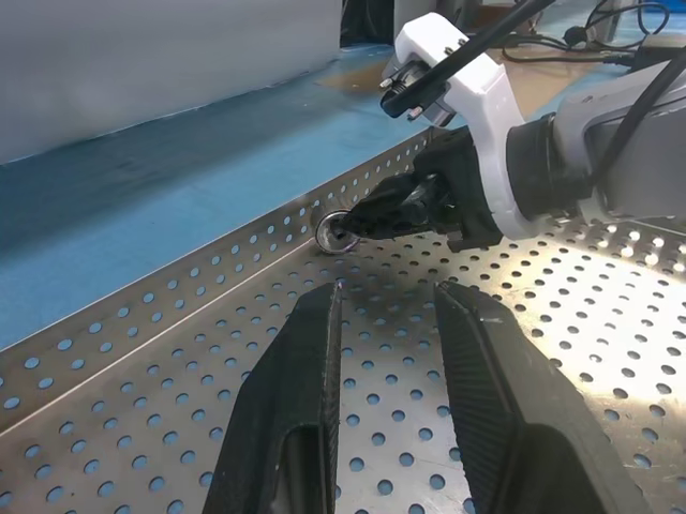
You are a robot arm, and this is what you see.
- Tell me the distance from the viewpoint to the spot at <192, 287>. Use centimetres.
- 24.3 cm
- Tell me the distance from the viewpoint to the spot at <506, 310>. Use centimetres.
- 7.7 cm
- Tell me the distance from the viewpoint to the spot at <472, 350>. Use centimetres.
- 7.3 cm
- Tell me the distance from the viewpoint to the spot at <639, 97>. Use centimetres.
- 15.1 cm
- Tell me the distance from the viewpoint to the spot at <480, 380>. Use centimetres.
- 6.9 cm
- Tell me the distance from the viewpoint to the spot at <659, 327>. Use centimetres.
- 21.7 cm
